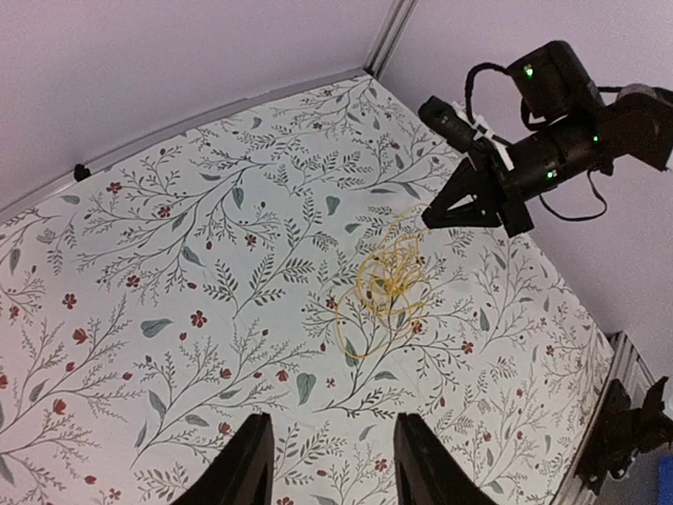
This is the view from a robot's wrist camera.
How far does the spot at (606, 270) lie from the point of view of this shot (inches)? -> The camera is 21 inches from the spot at (606, 270).
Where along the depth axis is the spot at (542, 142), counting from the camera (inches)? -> Close to 11 inches.
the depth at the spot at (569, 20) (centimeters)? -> Somewhere near 38 centimeters.
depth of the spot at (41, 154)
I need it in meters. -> Depth: 0.32 meters.
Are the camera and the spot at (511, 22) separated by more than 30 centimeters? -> Yes.
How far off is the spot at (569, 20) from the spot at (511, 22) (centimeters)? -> Just about 10 centimeters.
